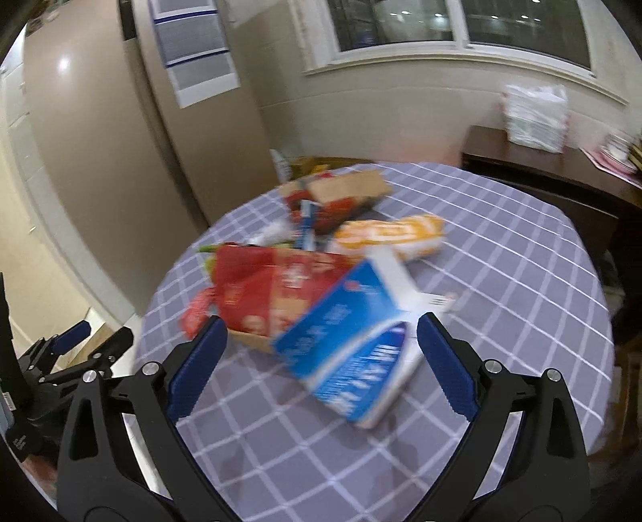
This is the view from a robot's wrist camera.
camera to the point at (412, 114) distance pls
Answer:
Approximately 37.7 inches.
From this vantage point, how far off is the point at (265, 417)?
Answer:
Approximately 5.8 inches.
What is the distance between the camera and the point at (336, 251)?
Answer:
Approximately 8.3 inches.
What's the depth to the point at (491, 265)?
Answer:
Approximately 8.1 inches.
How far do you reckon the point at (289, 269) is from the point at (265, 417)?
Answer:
Approximately 4.6 inches.
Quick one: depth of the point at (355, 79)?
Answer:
Approximately 39.1 inches.
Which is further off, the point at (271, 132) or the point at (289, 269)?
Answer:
The point at (271, 132).
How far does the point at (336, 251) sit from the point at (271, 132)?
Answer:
Approximately 62.1 inches.
